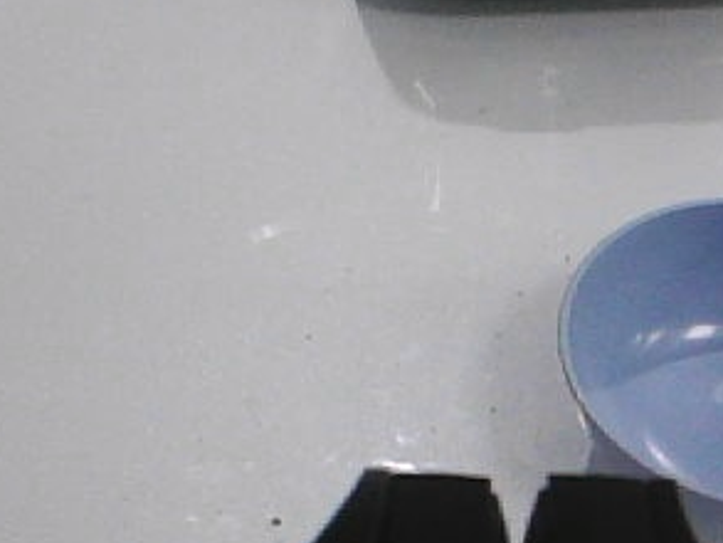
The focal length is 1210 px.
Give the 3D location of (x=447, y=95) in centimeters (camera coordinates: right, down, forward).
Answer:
(4.1, -8.5, 58.1)

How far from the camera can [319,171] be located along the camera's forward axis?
0.550 meters

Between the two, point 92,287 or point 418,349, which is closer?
point 418,349

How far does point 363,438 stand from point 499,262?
10.2 cm

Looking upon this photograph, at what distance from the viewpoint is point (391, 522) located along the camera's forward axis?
107 millimetres

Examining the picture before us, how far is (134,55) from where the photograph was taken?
618 millimetres

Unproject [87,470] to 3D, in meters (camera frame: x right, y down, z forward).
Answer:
(-0.097, 0.072, 0.454)

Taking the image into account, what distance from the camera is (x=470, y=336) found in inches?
18.83

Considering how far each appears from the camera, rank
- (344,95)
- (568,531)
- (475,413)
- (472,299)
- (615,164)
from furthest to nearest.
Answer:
(344,95)
(615,164)
(472,299)
(475,413)
(568,531)

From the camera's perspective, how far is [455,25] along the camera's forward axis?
616 mm

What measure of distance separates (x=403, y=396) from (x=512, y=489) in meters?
0.058

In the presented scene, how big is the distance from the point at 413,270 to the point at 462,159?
7.1 cm

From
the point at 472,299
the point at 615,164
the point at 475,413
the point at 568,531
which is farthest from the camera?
the point at 615,164

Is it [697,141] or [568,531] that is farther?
[697,141]

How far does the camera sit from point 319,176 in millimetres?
548

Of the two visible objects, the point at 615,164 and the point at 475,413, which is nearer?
the point at 475,413

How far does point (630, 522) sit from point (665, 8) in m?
0.547

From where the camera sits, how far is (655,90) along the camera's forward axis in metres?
0.570

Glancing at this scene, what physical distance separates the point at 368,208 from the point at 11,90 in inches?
7.59

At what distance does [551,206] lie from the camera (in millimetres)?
523

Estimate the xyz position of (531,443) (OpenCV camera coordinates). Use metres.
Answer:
(0.063, 0.063, 0.442)

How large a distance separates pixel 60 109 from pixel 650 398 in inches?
12.40

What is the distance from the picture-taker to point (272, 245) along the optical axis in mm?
522
